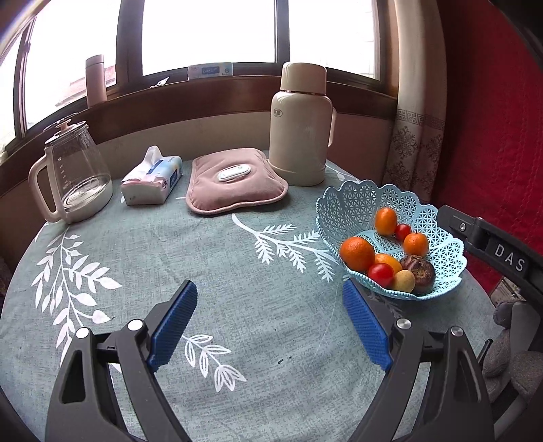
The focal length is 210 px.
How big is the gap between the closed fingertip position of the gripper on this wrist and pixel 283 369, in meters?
0.088

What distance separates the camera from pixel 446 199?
732 mm

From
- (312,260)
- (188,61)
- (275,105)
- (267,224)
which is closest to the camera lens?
(312,260)

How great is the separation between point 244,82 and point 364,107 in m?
0.481

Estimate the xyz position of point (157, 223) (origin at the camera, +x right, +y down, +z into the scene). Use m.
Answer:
(-0.171, -0.001, 0.286)

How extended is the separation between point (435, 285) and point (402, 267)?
5.2 cm

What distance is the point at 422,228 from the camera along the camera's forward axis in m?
0.259

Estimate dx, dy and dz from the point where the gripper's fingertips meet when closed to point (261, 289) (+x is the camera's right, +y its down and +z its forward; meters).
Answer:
(-0.008, 0.033, 0.082)

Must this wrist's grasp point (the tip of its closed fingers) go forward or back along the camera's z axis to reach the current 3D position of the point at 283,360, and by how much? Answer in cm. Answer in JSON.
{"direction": "forward", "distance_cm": 2.1}

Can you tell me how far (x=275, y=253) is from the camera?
0.831 feet

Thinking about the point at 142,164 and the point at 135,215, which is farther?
the point at 142,164

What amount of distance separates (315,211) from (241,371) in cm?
25.4

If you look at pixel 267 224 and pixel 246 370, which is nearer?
pixel 246 370

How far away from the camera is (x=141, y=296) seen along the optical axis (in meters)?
0.192

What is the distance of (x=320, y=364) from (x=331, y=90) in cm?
74.4

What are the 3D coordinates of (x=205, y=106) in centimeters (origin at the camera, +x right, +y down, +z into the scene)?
(-17.5, -32.2, 48.6)

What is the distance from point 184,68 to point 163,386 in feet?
2.559

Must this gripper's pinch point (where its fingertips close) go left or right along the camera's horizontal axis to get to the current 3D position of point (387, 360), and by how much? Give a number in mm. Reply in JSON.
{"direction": "right", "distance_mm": 43}

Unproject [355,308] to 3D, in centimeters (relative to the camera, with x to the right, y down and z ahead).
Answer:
(4.4, 4.3, 9.5)

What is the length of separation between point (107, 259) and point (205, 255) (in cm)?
15.0

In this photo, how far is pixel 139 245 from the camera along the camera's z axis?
0.824ft

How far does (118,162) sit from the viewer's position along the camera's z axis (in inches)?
18.16

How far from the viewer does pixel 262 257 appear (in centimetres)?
24.8

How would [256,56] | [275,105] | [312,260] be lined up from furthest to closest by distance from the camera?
[256,56] > [275,105] > [312,260]

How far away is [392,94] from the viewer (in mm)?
701

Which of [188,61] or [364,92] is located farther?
[364,92]

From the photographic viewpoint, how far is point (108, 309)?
17.1 centimetres
